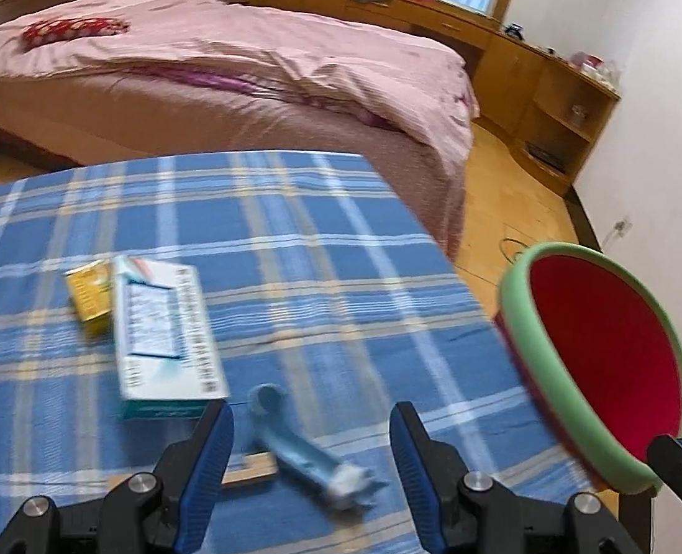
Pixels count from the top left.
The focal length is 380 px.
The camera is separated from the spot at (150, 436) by 15cm.
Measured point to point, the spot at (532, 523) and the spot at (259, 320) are 18cm apart.
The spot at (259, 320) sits 22cm from the camera.
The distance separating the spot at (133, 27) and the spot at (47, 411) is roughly 168cm.
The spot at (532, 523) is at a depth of 6cm.
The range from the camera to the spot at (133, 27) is 117cm.
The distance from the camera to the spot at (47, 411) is 14cm.
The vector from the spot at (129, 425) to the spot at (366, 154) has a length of 72cm.
